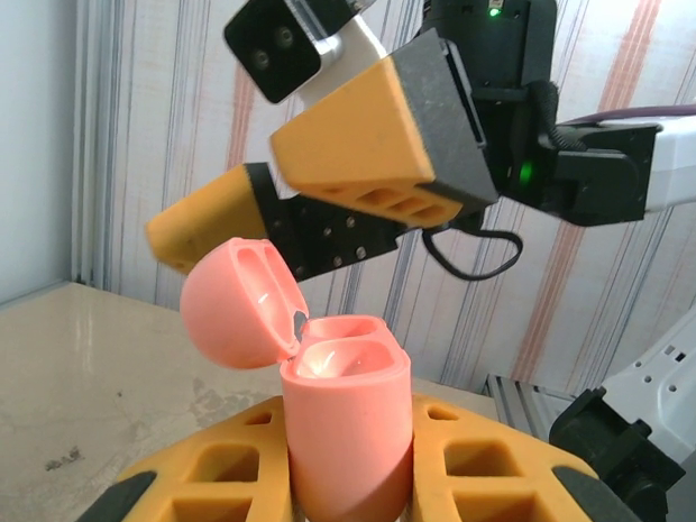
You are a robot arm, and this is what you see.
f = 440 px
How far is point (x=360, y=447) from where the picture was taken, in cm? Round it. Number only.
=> 6
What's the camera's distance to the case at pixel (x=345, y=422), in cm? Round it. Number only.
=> 6
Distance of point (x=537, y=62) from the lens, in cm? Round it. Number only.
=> 24
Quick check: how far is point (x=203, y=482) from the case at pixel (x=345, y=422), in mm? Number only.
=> 25
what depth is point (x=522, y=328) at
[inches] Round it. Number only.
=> 27
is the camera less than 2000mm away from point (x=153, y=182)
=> yes
